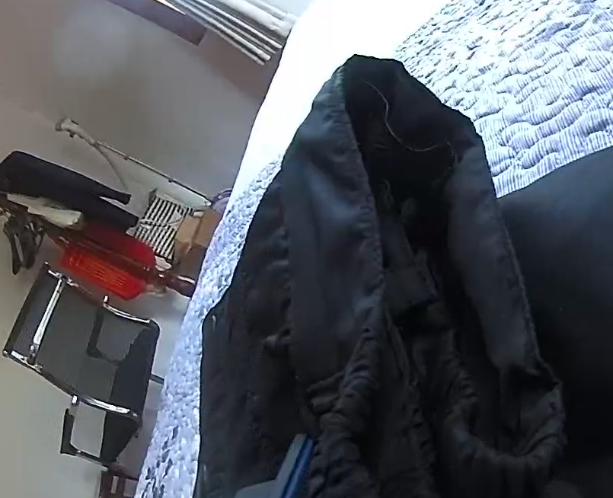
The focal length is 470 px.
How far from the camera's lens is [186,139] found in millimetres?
2651

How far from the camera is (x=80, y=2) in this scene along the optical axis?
200.3cm

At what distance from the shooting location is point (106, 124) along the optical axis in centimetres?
252.0

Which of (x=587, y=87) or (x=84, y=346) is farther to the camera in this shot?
(x=84, y=346)

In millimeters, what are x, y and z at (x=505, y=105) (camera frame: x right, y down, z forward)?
(126, -100, 282)

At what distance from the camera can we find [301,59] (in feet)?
3.656

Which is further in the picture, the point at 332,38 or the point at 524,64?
the point at 332,38

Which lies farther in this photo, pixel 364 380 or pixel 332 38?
pixel 332 38

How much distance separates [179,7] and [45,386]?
1821 millimetres

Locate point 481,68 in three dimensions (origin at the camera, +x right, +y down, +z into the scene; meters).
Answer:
(0.133, -0.153, 0.344)

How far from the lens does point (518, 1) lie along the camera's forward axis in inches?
13.99

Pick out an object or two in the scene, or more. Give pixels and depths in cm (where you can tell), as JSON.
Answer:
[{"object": "bunched elastic waistband", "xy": [422, 412]}, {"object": "black chair", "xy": [102, 359], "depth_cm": 195.9}]

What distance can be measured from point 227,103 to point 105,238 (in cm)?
94.7

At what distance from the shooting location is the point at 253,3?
1.864 m

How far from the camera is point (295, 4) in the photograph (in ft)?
6.356

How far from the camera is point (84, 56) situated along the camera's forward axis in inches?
87.41

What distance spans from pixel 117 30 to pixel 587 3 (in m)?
2.441

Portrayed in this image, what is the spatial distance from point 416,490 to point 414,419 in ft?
0.054
